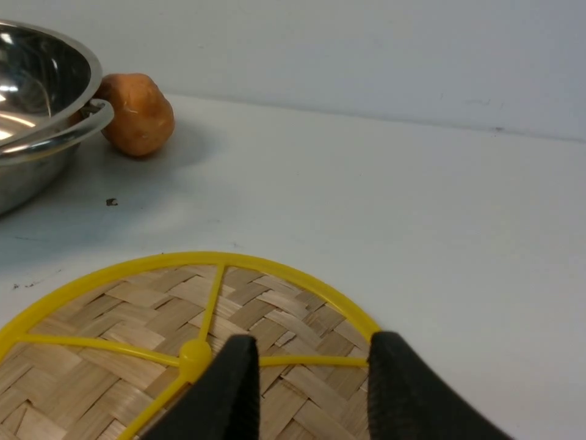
From the viewpoint of this photo, the spot at pixel (248, 239) is 40.4 centimetres away.
The Euclidean distance from the spot at pixel (227, 61) to the spot at pixel (546, 129) measures 34.1 centimetres.
The distance between the camera and the spot at pixel (227, 61) comes out to 58.3 centimetres.
The estimated depth of the spot at pixel (239, 274) from the camera is 35.5 centimetres.
Looking at the spot at pixel (138, 157) and the spot at pixel (546, 129), what sits nearer the lens is the spot at pixel (138, 157).
From the viewpoint of this photo, the spot at pixel (301, 95) is 59.5 centimetres away.
Measured from the camera, the spot at pixel (240, 379) is 9.3 centimetres away.
